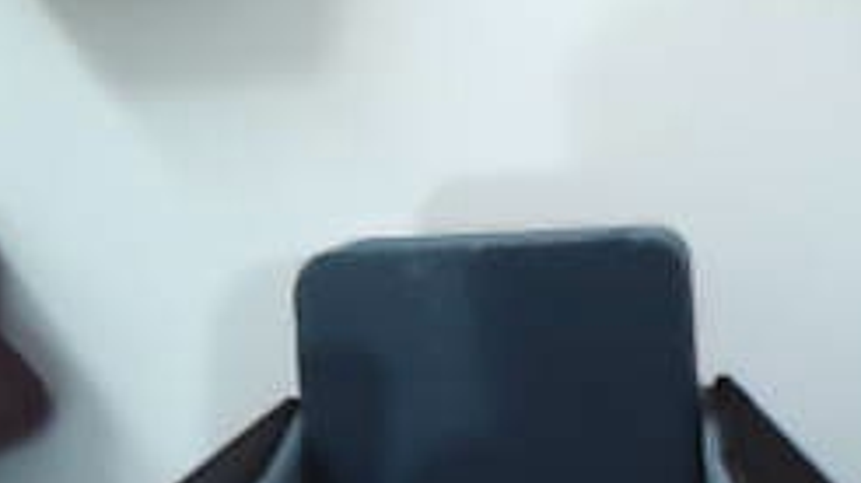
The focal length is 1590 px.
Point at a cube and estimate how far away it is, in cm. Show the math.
Position in the image: (502, 432)
Edges: (303, 446), (702, 428)
Span in pixels = √((702 − 303)² + (446 − 428)²) = 399 px
True span ≈ 3.1 cm
Distance = focal length × true span ÷ span in pixels = 1590 × 3.1 ÷ 399 = 12.4 cm
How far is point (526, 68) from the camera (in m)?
0.152
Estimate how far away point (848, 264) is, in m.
0.150
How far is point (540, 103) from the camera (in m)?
0.152
